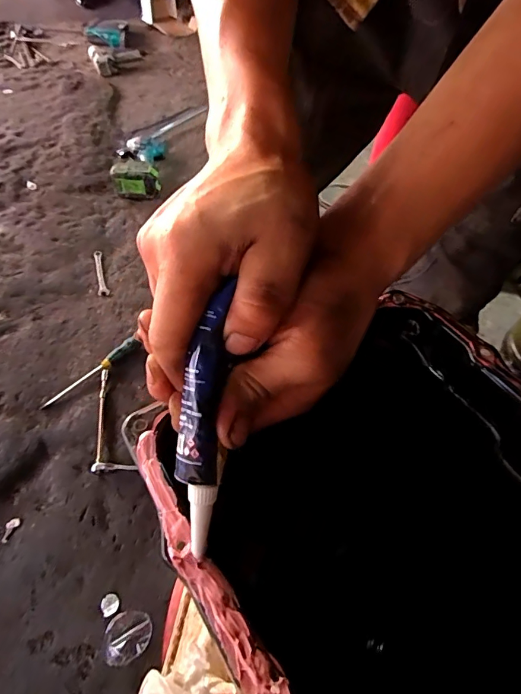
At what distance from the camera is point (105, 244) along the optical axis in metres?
1.192

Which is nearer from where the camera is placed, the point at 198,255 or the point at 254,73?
the point at 198,255

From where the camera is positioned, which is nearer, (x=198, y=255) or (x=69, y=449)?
(x=198, y=255)

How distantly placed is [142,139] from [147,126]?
17.4 cm

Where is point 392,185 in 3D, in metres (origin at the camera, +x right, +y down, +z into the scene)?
(0.066, -0.081, 0.214)

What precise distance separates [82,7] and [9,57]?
618mm

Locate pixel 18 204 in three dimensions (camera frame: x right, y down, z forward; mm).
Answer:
(-710, -417, 1253)

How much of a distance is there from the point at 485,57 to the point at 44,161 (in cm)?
150.8

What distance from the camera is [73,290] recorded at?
1.088 m

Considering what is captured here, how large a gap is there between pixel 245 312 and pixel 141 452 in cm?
12.1

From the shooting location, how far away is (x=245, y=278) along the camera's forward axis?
0.182 m

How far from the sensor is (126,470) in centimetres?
81.5

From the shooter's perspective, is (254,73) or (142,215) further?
(142,215)

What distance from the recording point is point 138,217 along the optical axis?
122.8 cm

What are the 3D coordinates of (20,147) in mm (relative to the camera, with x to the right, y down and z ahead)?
(-805, -670, 1431)

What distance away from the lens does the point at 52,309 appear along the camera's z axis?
1034 mm

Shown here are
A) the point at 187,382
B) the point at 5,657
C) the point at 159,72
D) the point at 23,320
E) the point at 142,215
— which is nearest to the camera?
the point at 187,382

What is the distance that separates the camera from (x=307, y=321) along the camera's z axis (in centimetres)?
19.2

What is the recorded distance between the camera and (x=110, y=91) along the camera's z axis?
5.651 ft

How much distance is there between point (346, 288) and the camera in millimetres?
196

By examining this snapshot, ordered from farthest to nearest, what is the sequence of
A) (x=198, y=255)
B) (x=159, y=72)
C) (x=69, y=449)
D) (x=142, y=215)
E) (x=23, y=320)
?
(x=159, y=72), (x=142, y=215), (x=23, y=320), (x=69, y=449), (x=198, y=255)

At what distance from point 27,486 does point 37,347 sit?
31.9cm

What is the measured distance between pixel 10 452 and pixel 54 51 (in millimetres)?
1856
